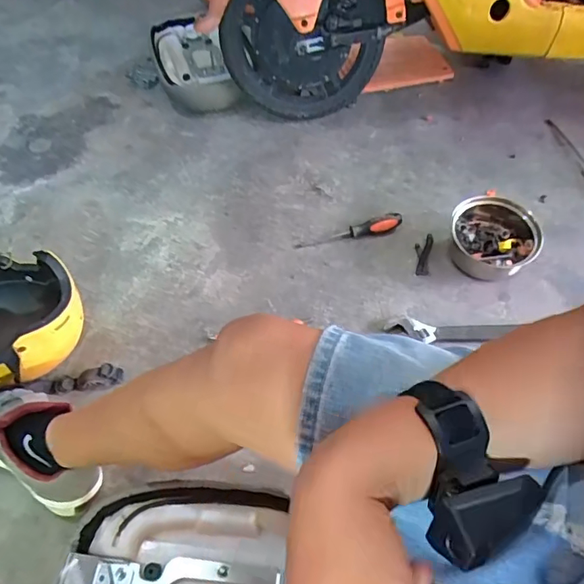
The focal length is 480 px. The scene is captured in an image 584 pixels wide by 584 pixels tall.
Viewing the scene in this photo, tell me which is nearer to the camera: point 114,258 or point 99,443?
point 99,443

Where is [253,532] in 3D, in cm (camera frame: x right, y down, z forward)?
(-5.0, 30.9, 62.1)

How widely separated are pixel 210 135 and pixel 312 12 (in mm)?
387

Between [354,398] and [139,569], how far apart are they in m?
0.41

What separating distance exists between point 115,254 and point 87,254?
0.06m

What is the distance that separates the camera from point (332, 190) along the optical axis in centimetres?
112.8

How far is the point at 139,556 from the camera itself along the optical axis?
601mm

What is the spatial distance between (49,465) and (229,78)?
3.067 feet

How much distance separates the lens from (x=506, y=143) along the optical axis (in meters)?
1.22

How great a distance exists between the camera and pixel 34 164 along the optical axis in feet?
3.83

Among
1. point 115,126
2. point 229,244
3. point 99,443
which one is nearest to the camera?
point 99,443

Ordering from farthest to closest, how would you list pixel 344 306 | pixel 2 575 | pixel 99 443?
pixel 344 306, pixel 2 575, pixel 99 443

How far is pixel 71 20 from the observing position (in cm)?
152.6

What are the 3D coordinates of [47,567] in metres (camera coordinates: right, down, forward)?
(-0.337, 0.379, 0.666)

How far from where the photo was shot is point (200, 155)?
1.18 meters

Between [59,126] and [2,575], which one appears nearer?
[2,575]

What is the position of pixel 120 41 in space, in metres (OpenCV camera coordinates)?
(-0.539, -0.788, 1.520)

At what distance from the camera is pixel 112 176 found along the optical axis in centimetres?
115.3

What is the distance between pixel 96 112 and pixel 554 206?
115.3 centimetres

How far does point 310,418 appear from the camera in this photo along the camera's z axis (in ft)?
1.26

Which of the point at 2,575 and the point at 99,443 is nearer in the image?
the point at 99,443

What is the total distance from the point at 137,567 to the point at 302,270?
1.913 ft

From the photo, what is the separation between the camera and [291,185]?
1.12 meters
